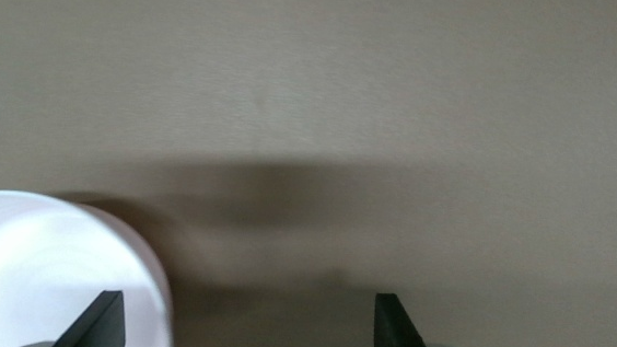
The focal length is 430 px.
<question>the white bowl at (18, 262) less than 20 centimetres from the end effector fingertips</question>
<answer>Yes.</answer>
